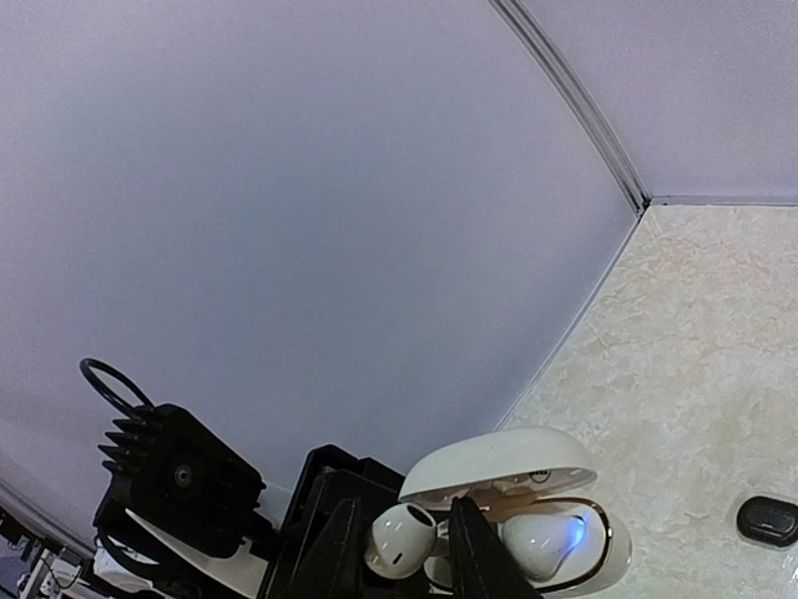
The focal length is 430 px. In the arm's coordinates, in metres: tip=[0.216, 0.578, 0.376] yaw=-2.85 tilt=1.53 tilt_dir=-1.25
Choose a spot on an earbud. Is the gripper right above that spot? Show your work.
Earbud: at (400, 539)
Where the gripper would land: below the picture
Offset right in the picture ≈ 0.002 m
Offset up in the picture ≈ -0.009 m (measured parallel to the ground, though from here the point appears above the landing spot)
Picture right, in the arm's axes = (cos(yaw), sin(yaw)) = (cos(-2.85), sin(-2.85)) = (-0.958, -0.287)
Picture up, in the arm's axes = (-sin(yaw), cos(yaw)) = (0.287, -0.958)
Move = offset right × picture right + offset up × picture up = 0.002 × (-0.958, -0.287) + (-0.009) × (0.287, -0.958) = (-0.004, 0.008) m
New position = tip + move = (0.216, 0.578) + (-0.004, 0.008) = (0.212, 0.586) m
Length of the move = √((-0.004)² + 0.008²) = 0.009 m
Lined up (within 0.02 m)? 0.009 < 0.02, so yes
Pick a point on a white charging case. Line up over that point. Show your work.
White charging case: at (514, 471)
Where the gripper would land: below the picture
Offset right in the picture ≈ 0.029 m
Offset up in the picture ≈ 0.000 m
Picture right, in the arm's axes = (cos(yaw), sin(yaw)) = (cos(-2.85), sin(-2.85)) = (-0.958, -0.287)
Picture up, in the arm's axes = (-sin(yaw), cos(yaw)) = (0.287, -0.958)
Move = offset right × picture right + offset up × picture up = 0.029 × (-0.958, -0.287) + 0.000 × (0.287, -0.958) = (-0.028, -0.008) m
New position = tip + move = (0.216, 0.578) + (-0.028, -0.008) = (0.188, 0.570) m
Length of the move = √((-0.028)² + (-0.008)²) = 0.029 m
Lined up before moving (within 0.02 m)? 0.029 ≥ 0.02, so no
